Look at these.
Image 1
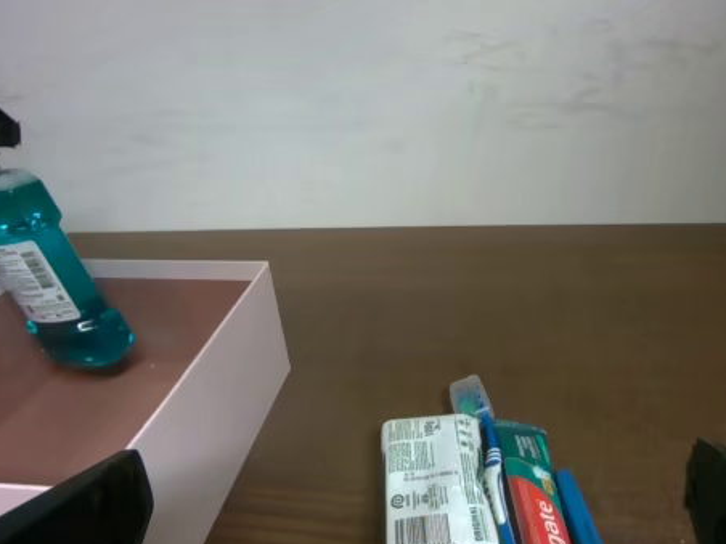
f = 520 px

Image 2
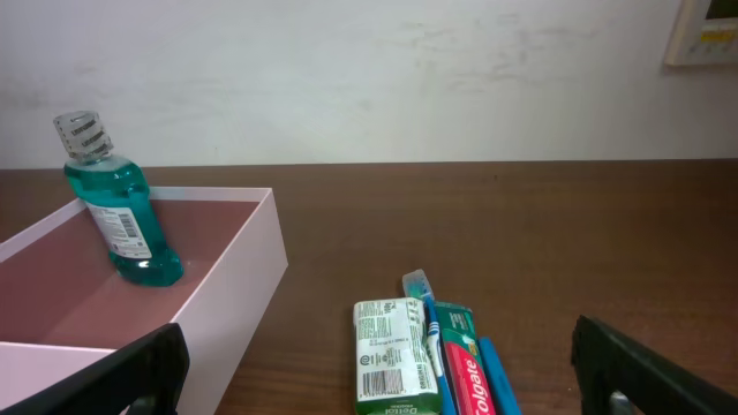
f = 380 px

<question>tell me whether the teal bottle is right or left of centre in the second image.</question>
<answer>left</answer>
